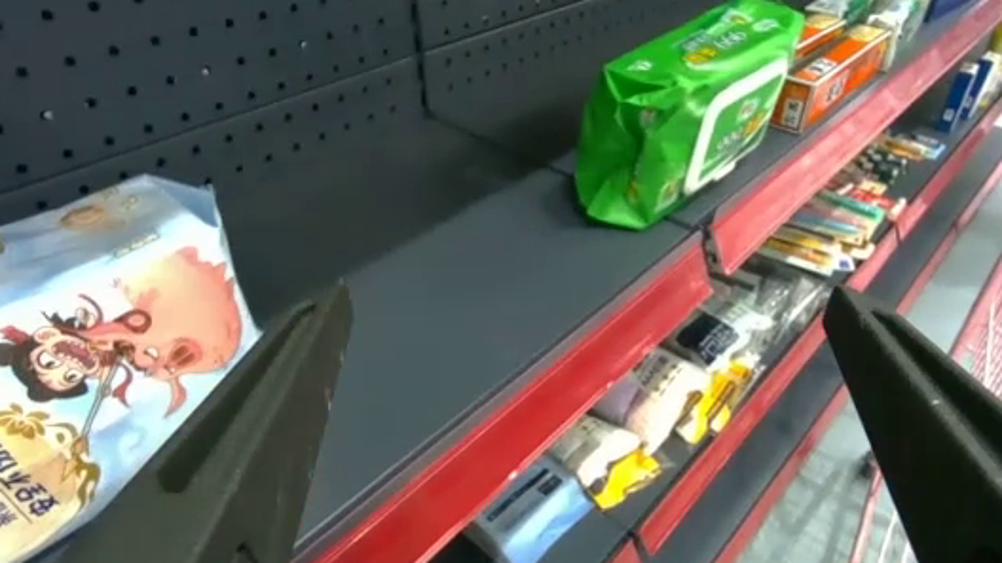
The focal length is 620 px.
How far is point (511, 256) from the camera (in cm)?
42.0
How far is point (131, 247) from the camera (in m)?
0.250
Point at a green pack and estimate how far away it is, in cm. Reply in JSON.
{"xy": [687, 105], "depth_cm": 38.1}
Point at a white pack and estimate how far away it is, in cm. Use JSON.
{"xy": [71, 391], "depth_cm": 24.5}
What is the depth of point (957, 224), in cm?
183.8
